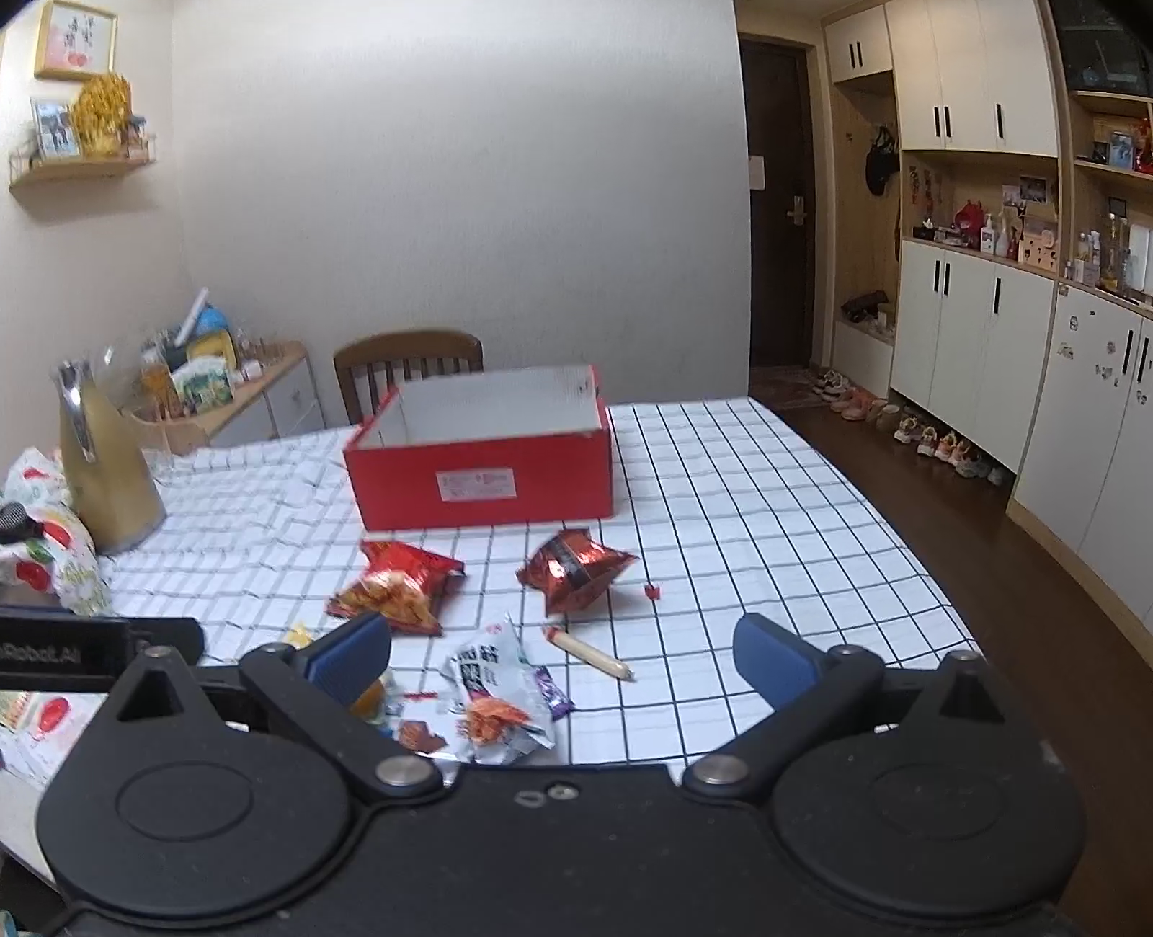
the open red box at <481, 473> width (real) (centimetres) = 27.5
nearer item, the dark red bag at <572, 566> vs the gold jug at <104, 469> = dark red bag
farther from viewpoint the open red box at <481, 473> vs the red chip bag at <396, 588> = open red box
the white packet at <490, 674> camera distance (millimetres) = 355
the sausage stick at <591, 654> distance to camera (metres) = 0.397
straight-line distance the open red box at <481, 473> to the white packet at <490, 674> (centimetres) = 23.8
